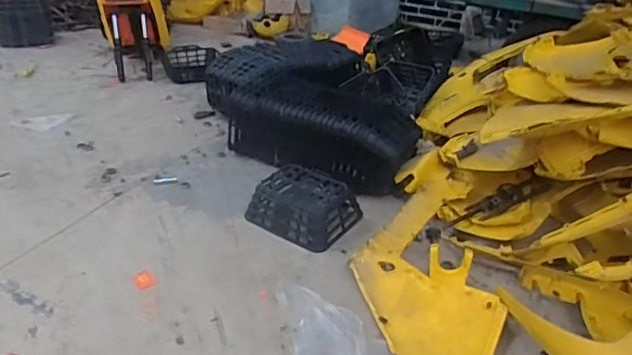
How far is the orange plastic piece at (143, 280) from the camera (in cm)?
142.9
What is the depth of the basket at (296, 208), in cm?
166.7
